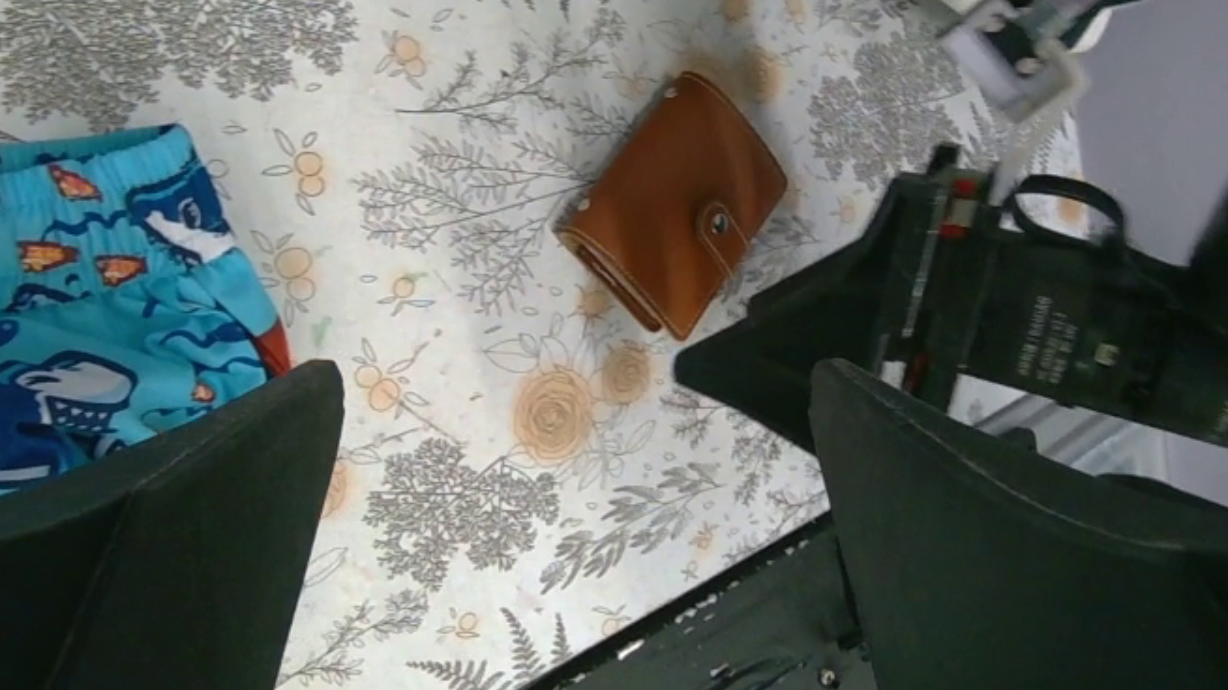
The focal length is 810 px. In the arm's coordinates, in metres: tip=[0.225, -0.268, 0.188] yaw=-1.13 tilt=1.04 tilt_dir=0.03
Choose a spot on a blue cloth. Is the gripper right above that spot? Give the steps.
Blue cloth: pixel (32, 308)
Going straight down, the gripper lands at: (311, 329)
Error right in the image ≈ -0.085 m
Error up in the image ≈ 0.009 m
Image right, in the arm's axes = (cos(yaw), sin(yaw)) = (cos(-1.13), sin(-1.13)) = (0.427, -0.904)
Image up, in the arm's axes = (-sin(yaw), cos(yaw)) = (0.904, 0.427)
Move = error right * image right + error up * image up = -0.085 * (0.427, -0.904) + 0.009 * (0.904, 0.427) = (-0.028, 0.081) m
Goal = tip + move = (0.225, -0.268) + (-0.028, 0.081) = (0.197, -0.187) m
Distance to move = sqrt((-0.028)^2 + 0.081^2) = 0.086 m
Lined up (within 0.02 m)? 0.086 >= 0.02, so no
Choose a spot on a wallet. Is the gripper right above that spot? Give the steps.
Wallet: pixel (688, 190)
Going straight down, the gripper lands at: (311, 329)
Error right in the image ≈ 0.161 m
Error up in the image ≈ 0.061 m
Image right, in the arm's axes = (cos(yaw), sin(yaw)) = (cos(-1.13), sin(-1.13)) = (0.427, -0.904)
Image up, in the arm's axes = (-sin(yaw), cos(yaw)) = (0.904, 0.427)
Move = error right * image right + error up * image up = 0.161 * (0.427, -0.904) + 0.061 * (0.904, 0.427) = (0.124, -0.119) m
Goal = tip + move = (0.225, -0.268) + (0.124, -0.119) = (0.349, -0.387) m
Distance to move = sqrt(0.124^2 + (-0.119)^2) = 0.172 m
Lined up (within 0.02 m)? 0.172 >= 0.02, so no
